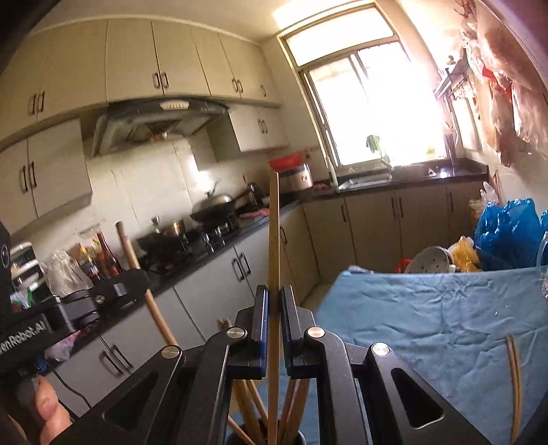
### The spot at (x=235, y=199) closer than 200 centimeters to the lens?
Yes

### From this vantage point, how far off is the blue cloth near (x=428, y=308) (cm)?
31.9 centimeters, roughly.

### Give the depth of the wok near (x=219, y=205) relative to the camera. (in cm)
120.7 centimeters.

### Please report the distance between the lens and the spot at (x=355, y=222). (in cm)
141.8 centimeters, roughly.

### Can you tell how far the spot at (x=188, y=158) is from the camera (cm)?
It's about 145.7 centimeters away.

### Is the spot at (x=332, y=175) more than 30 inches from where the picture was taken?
Yes

